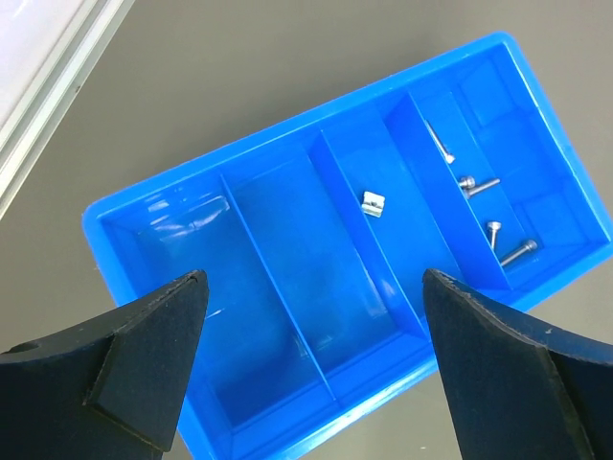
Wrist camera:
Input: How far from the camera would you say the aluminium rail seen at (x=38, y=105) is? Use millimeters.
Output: 337
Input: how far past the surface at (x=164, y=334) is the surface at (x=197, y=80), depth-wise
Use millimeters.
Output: 229
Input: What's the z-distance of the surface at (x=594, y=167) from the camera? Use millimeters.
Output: 397
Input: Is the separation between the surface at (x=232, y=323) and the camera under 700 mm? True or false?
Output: True.
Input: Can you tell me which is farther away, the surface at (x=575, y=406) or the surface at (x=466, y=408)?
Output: surface at (x=466, y=408)
